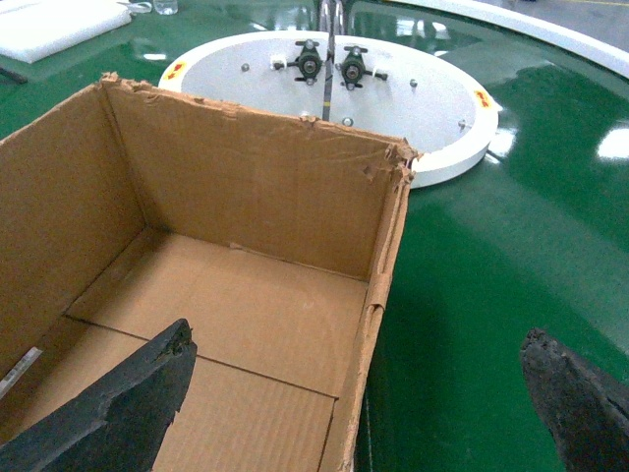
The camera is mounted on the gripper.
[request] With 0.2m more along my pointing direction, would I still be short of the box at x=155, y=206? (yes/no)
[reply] Yes.
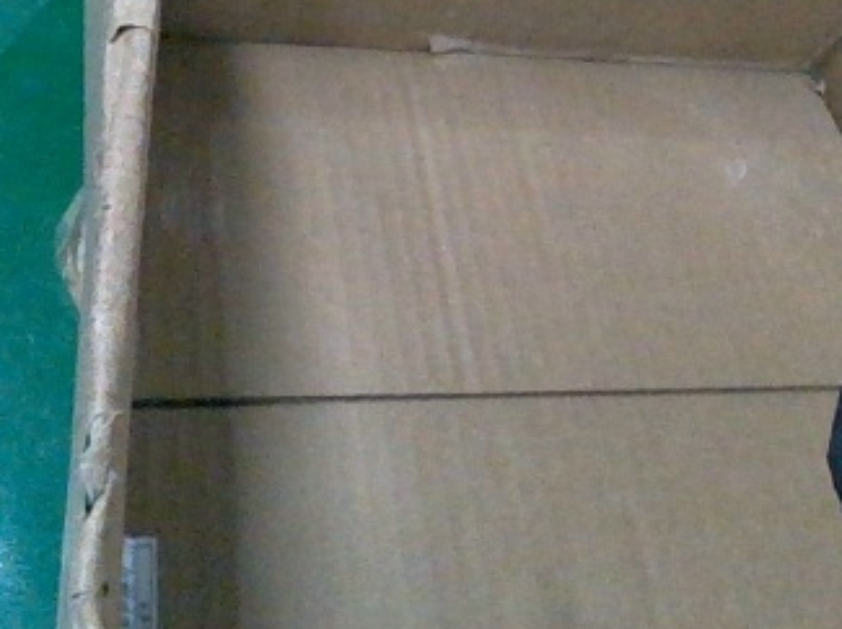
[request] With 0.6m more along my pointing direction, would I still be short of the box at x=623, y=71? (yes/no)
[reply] No.
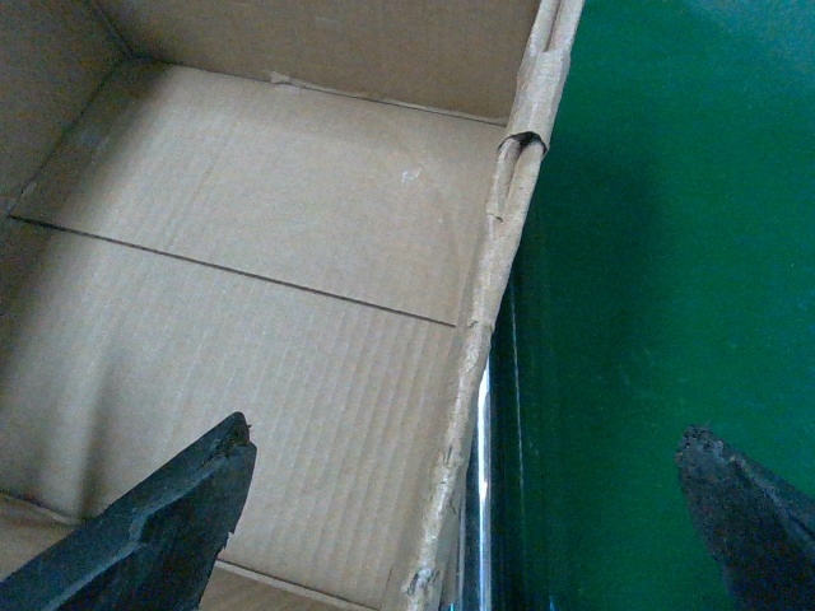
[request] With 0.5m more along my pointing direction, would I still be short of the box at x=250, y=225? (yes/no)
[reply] No.
